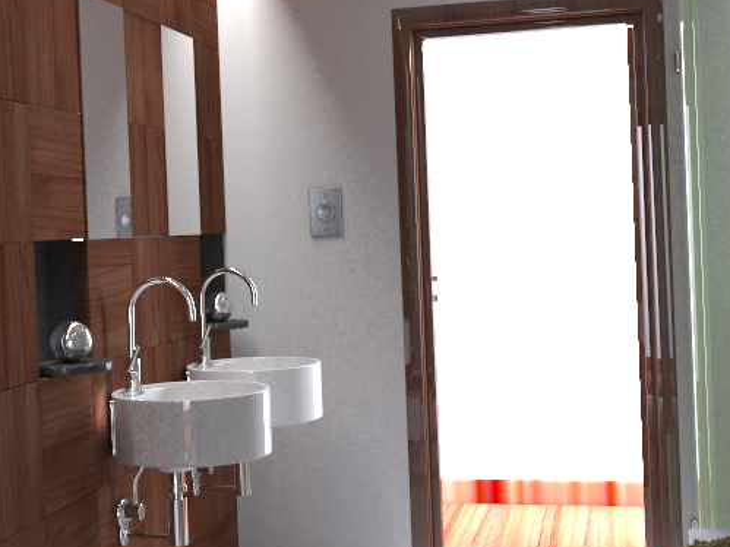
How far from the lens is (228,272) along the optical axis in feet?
6.19

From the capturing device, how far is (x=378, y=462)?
186cm

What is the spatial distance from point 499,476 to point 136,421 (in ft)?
1.76

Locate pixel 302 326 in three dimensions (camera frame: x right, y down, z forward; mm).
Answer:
(-91, 77, 1872)

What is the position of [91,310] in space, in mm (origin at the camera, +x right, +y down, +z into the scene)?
(-412, 56, 1929)

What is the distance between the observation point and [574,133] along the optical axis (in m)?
1.79

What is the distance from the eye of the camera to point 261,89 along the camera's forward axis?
6.13 feet

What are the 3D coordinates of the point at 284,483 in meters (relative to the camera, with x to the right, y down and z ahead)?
(-0.12, 0.30, 1.89)

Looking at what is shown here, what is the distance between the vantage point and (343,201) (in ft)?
6.08

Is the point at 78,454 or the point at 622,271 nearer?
the point at 622,271

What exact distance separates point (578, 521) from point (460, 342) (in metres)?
0.29

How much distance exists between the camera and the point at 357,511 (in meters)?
1.87

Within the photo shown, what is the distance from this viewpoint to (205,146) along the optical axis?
1.89 meters

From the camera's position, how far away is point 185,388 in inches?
75.1

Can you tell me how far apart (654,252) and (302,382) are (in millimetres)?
522

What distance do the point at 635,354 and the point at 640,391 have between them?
0.16ft

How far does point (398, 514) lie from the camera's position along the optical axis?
1859 mm

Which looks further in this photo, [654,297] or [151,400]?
[151,400]

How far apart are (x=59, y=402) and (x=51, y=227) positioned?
267mm

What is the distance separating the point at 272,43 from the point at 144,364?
20.1 inches
